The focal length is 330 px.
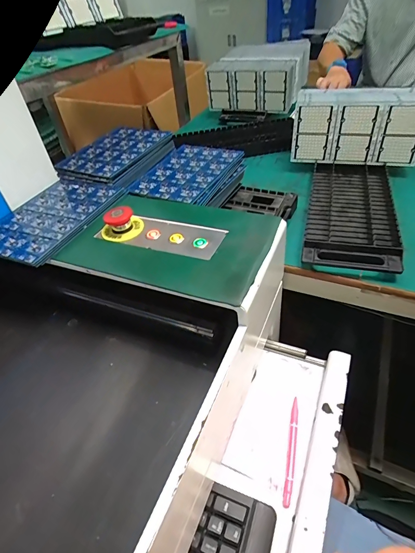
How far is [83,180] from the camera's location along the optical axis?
1.862 feet

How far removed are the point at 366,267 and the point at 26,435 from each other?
0.48 metres

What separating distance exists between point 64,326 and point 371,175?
64.6 cm

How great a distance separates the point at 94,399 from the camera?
0.38 m

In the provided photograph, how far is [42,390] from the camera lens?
0.40 meters

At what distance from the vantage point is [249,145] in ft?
2.67

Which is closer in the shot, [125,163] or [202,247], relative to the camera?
[202,247]

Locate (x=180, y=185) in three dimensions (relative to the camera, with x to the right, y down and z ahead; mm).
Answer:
(-46, -154, 551)

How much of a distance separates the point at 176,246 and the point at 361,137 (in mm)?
496

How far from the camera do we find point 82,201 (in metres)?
0.51

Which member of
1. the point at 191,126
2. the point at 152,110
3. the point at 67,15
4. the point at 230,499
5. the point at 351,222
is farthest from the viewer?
the point at 152,110

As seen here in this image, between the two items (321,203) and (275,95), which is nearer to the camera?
(321,203)

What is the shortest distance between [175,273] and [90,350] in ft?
0.55

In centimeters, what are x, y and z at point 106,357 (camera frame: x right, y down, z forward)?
(-13.1, 10.5, 42.4)

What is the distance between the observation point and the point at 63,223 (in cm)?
46.5

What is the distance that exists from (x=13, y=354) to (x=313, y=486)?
1.354 ft

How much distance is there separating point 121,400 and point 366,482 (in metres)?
0.83

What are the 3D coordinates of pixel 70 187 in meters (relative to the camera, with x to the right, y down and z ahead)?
(-0.231, -0.150, 0.553)

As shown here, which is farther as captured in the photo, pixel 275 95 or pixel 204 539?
pixel 275 95

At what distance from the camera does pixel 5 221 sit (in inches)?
19.21

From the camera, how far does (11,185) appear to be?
0.54 metres

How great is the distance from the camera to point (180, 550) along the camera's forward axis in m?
0.33

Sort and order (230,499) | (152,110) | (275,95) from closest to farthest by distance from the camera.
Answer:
(230,499), (275,95), (152,110)
